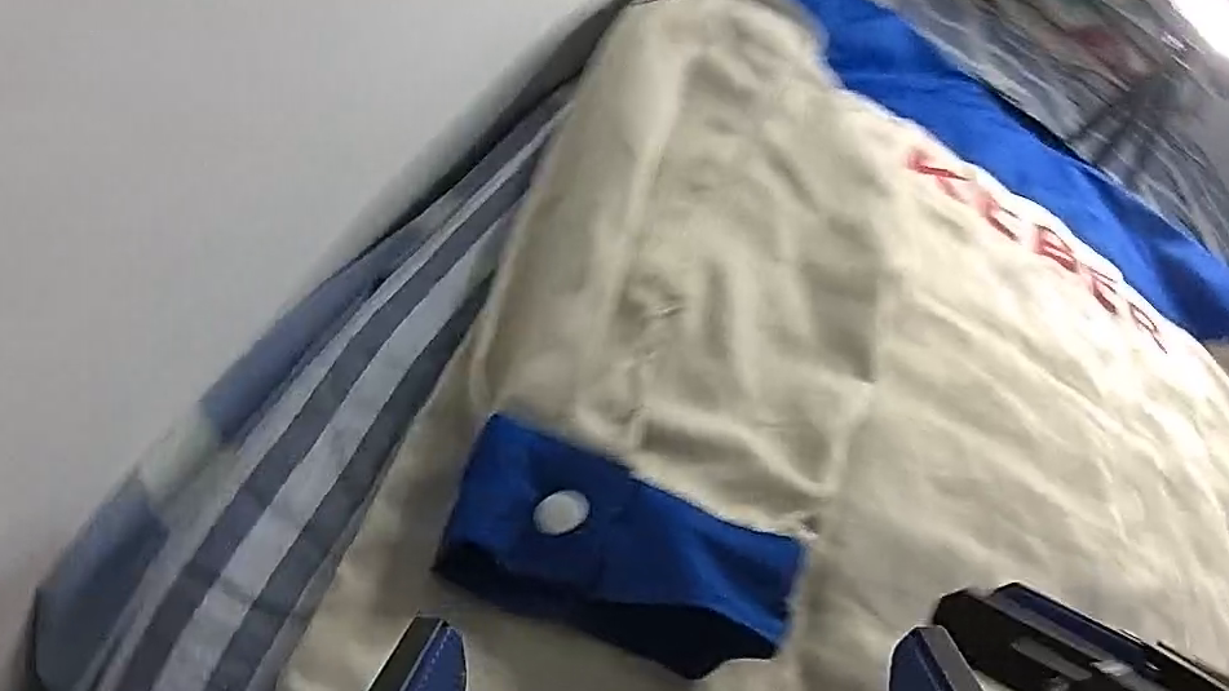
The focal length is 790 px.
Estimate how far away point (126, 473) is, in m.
0.202
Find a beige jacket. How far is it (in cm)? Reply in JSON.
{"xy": [924, 457], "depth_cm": 32.4}
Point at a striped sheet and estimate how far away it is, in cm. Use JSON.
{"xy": [256, 546], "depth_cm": 19.0}
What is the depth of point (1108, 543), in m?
0.355
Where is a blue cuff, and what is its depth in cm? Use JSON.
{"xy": [614, 558], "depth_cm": 20.7}
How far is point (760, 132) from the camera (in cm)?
37.5
